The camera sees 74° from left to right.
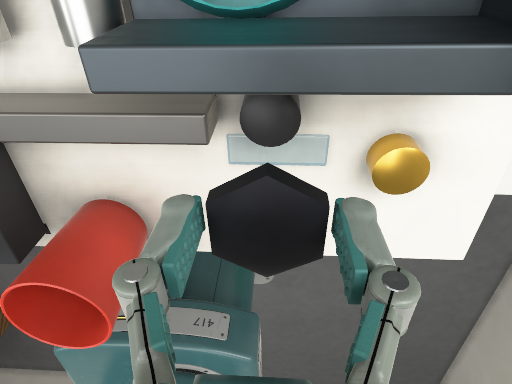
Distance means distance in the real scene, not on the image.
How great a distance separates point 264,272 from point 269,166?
43mm

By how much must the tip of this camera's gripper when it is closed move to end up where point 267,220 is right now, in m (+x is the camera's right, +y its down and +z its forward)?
(0.000, -0.003, -0.005)

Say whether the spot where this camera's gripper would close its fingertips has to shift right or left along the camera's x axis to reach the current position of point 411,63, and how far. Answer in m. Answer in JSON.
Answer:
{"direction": "right", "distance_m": 0.055}

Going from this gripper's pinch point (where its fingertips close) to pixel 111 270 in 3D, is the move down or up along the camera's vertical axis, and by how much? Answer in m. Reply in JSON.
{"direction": "down", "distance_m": 0.041}

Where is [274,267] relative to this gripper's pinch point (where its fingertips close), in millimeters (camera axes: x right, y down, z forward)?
(3, 16, 9)

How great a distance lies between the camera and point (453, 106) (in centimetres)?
21.4

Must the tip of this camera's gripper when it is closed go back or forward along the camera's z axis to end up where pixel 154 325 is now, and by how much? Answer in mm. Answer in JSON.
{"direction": "back", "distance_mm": 39}

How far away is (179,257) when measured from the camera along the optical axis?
0.101 meters

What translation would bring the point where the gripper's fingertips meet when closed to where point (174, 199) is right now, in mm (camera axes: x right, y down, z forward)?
(-32, -9, 0)

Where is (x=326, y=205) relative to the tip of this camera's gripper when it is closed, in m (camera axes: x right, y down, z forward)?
(0.019, -0.008, -0.007)

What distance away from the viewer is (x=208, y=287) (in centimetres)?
60.3

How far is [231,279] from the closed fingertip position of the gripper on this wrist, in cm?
53.9

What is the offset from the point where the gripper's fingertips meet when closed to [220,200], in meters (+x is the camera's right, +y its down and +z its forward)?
(-0.016, -0.009, -0.006)

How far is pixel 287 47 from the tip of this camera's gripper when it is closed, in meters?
0.068

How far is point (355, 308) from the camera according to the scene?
5.564 feet

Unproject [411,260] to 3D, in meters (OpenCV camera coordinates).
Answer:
(0.674, 0.297, 1.481)

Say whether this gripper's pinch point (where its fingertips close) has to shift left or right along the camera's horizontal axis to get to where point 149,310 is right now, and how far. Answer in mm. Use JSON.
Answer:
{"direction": "left", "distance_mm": 30}

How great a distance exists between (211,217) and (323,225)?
0.038 m

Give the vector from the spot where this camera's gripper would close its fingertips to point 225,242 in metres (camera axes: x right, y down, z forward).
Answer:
(-0.015, 0.006, 0.003)

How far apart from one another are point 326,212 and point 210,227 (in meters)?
0.041
